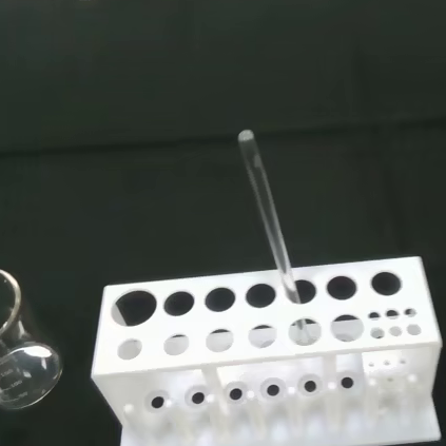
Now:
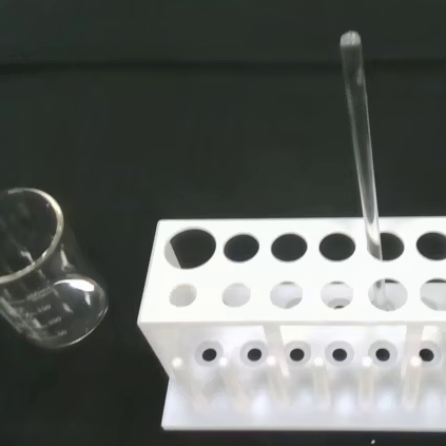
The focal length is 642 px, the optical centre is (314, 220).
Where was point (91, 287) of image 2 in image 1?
[46, 352]
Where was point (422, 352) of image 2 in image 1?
[343, 380]
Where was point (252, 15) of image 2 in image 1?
[180, 96]
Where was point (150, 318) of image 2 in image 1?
[101, 371]
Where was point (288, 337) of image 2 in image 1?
[227, 379]
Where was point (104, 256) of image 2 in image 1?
[57, 323]
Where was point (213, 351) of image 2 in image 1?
[161, 399]
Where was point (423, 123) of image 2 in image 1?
[335, 183]
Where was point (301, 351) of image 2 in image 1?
[239, 390]
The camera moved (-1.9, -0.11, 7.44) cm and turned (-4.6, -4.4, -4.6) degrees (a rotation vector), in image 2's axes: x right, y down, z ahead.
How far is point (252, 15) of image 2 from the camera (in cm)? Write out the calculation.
Same point in image 1: (180, 96)
Lens distortion: small
Without the rotation = (180, 96) rotated by (4.6, 4.4, 4.6) degrees = (241, 35)
Parallax in y = 35 − 15 = 20 px
Pixels from centre = 35 − 220 = -185 px
Depth = (focal length × move down − pixels from centre × move ahead) / parallax = (642 × (-0.11) − (-185) × 7.44) / 20 = (-70.62 − (-1376.4)) / 20 = 1305.78 / 20 = 65.3 cm
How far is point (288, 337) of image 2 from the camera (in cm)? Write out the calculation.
Same point in image 1: (227, 379)
Lens distortion: small
Without the rotation = (227, 379) rotated by (4.6, 4.4, 4.6) degrees = (268, 319)
Parallax in x = 268 − 288 = -20 px
Pixels from centre = 268 − 314 = -46 px
Depth = (focal length × move right − pixels from centre × move ahead) / parallax = (642 × (-1.9) − (-46) × 7.44) / (-20) = (-1219.8 − (-342.24)) / (-20) = -877.56 / (-20) = 43.9 cm
